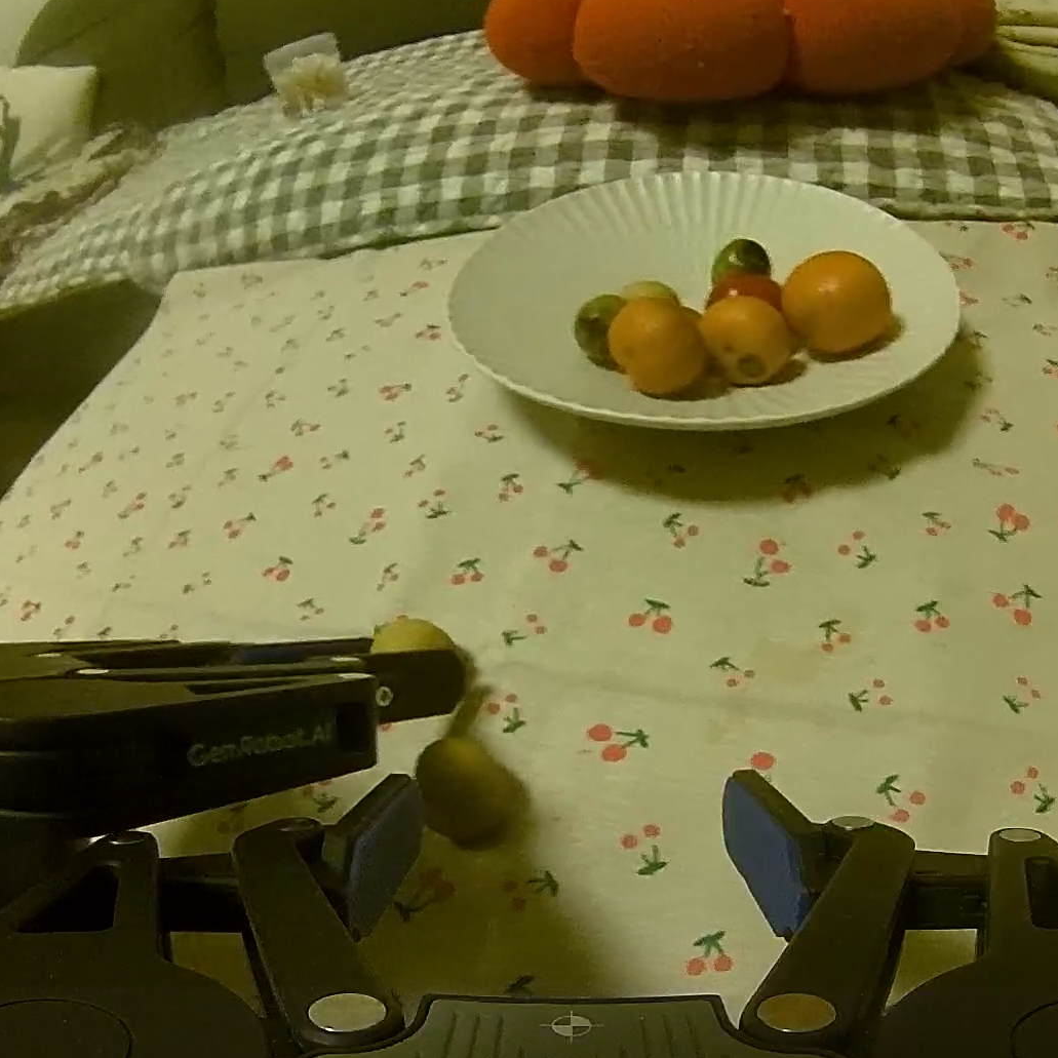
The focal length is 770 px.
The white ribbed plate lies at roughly 345mm from the camera.
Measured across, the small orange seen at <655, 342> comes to 32mm.
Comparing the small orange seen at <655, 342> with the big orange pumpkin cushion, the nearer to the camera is the small orange.
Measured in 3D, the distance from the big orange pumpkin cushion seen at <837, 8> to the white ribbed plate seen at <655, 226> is 181mm.
